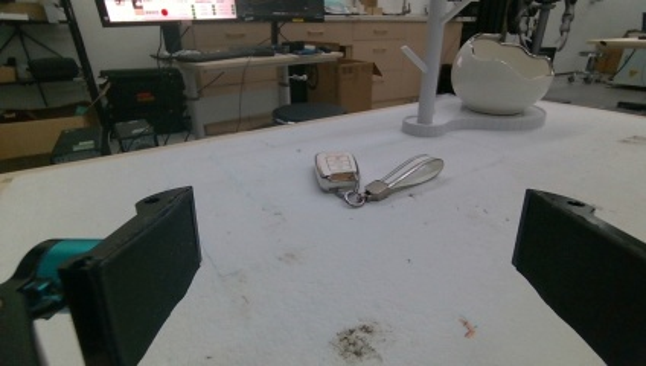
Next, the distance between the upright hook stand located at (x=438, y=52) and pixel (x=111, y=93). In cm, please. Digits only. 221.4
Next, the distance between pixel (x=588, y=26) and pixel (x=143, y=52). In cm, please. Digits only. 398.3
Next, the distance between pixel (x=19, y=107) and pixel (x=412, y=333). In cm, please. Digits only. 252.3
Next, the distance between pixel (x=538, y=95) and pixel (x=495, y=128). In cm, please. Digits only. 6.8
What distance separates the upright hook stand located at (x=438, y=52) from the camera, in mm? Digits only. 410
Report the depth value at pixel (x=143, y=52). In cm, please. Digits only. 216.1
